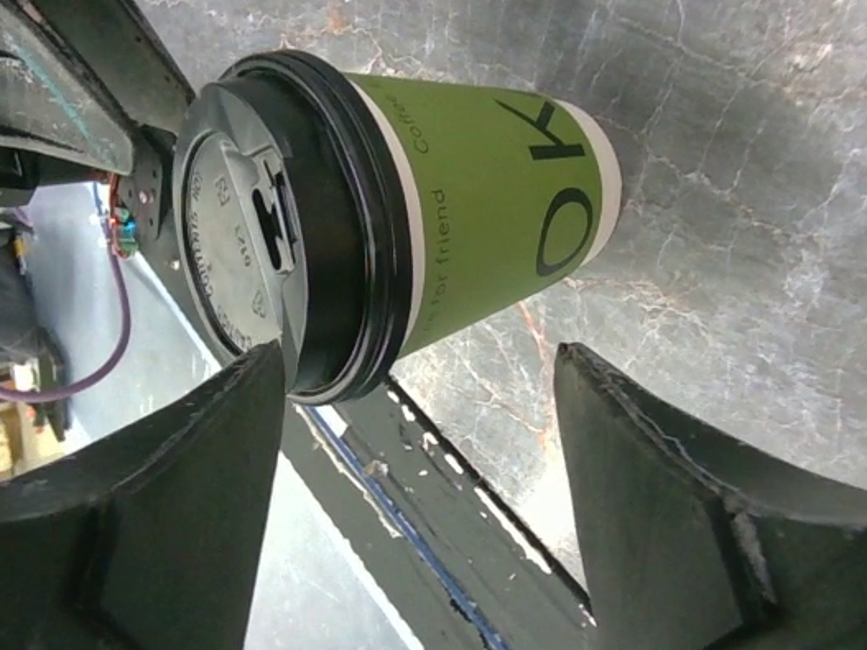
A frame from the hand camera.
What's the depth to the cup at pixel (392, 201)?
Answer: around 14.9 centimetres
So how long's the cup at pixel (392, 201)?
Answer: around 11.2 centimetres
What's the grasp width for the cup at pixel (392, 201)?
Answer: around 7.8 centimetres
